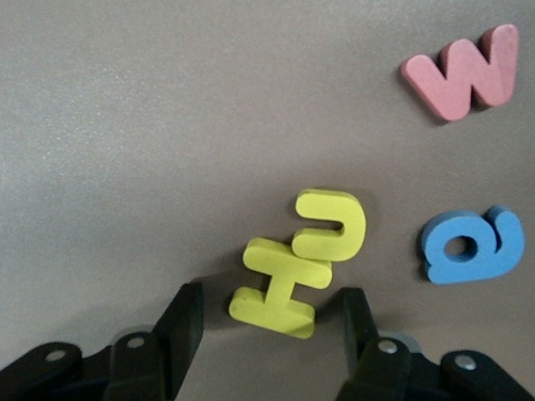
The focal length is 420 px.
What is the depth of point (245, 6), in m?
0.136
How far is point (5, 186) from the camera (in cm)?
15.0
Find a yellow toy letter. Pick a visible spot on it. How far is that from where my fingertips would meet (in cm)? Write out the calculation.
Where the fingertips would meet: pixel (271, 318), depth ≈ 16.4 cm
Yellow toy letter: pixel (320, 205), depth ≈ 13.9 cm
Forward = object depth − fingertip depth = 13.9 − 16.4 = -2.5 cm
Right of the fingertips ≈ 1.8 cm
Down from the fingertips ≈ -4.8 cm
Distance = √(forward² + right² + down²) = √((-2.5)² + 1.8² + (-4.8)²) = 5.7 cm
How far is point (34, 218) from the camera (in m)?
0.152
